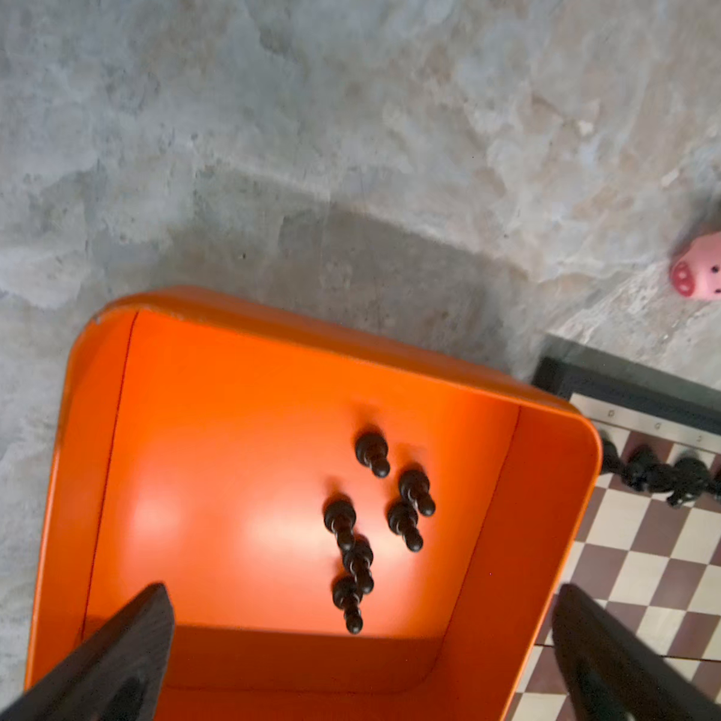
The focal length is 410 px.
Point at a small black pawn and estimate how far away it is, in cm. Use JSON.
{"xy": [399, 517], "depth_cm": 19.6}
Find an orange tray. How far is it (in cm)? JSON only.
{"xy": [223, 396], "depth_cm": 17.4}
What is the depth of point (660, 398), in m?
0.213
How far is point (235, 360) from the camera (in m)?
0.172
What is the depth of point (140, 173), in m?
0.153
